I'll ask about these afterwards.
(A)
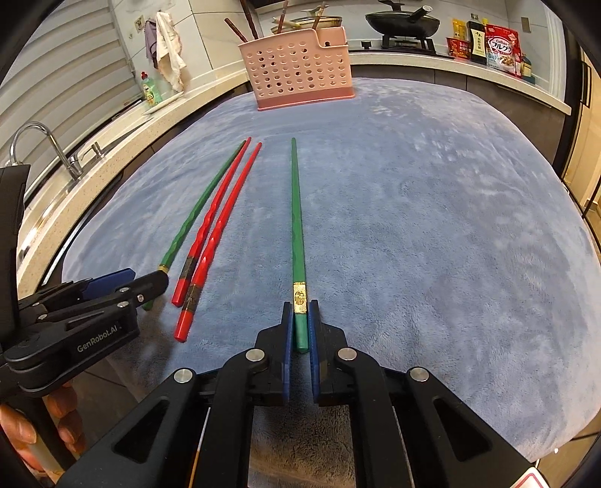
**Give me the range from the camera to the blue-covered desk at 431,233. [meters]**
0.142 m

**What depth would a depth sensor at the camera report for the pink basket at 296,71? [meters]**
0.311 m

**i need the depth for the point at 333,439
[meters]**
0.082 m

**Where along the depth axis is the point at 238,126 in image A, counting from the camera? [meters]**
0.339 m

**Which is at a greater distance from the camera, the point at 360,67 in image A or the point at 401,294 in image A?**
The point at 360,67 in image A

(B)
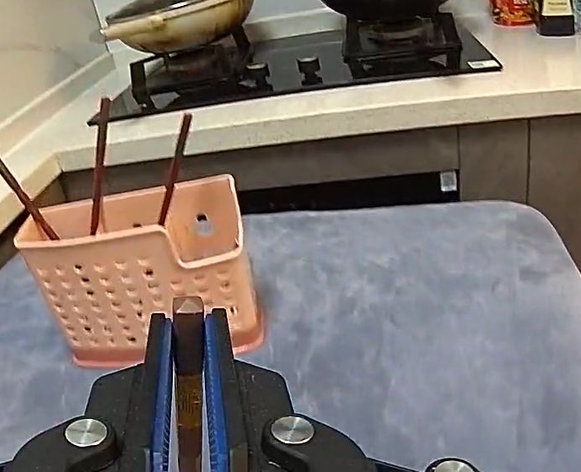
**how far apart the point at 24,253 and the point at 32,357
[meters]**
0.148 m

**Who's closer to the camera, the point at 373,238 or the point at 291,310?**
The point at 291,310

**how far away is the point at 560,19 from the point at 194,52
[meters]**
0.773 m

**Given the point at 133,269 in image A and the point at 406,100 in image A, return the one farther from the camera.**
The point at 406,100 in image A

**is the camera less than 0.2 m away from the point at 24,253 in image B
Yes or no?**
No

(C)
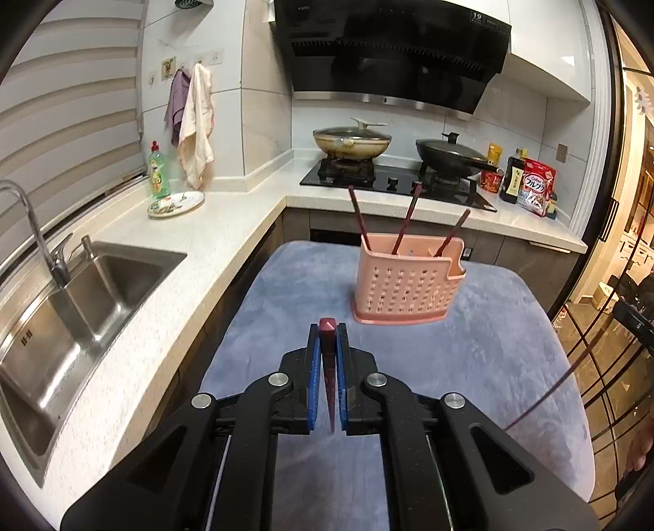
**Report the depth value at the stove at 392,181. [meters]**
0.857 m

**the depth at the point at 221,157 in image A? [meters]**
0.271 m

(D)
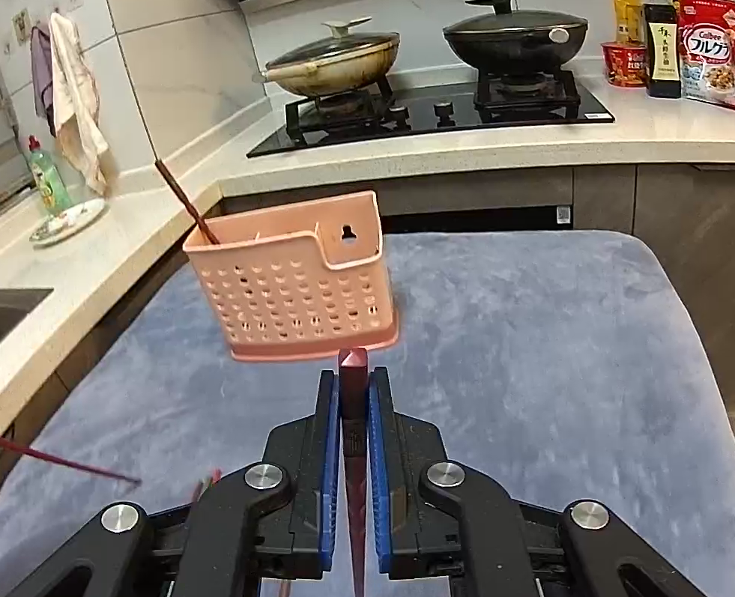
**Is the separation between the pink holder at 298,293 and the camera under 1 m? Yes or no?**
Yes

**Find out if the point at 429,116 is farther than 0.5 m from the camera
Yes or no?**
Yes

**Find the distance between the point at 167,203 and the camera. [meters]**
0.826 m

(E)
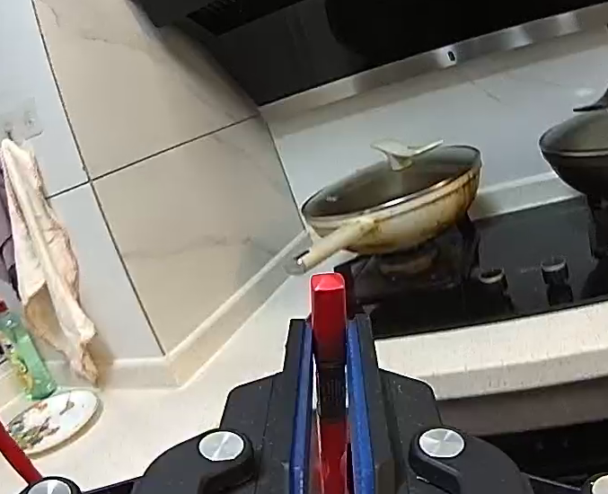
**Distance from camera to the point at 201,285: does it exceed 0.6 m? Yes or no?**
Yes

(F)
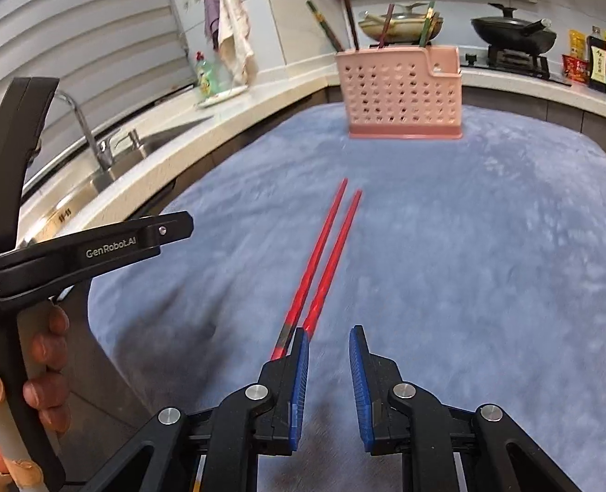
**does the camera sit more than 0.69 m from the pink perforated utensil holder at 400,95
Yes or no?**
No

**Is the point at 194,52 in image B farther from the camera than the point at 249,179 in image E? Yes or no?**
No

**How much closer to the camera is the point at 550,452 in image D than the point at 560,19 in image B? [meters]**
0.564 m

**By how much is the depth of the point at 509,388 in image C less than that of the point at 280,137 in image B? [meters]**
0.479 m

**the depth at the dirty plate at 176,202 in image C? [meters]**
0.705 m

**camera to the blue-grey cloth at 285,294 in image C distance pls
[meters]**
0.484 m

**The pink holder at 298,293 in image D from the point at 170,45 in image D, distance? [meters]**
0.838 m

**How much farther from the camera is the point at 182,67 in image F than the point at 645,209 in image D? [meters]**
0.252 m

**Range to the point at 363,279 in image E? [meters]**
0.992 m

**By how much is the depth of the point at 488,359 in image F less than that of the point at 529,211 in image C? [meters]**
0.743 m

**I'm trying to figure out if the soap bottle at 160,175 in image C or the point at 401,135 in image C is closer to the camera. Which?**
The soap bottle at 160,175 in image C

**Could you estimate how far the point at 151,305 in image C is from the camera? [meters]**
0.351 m

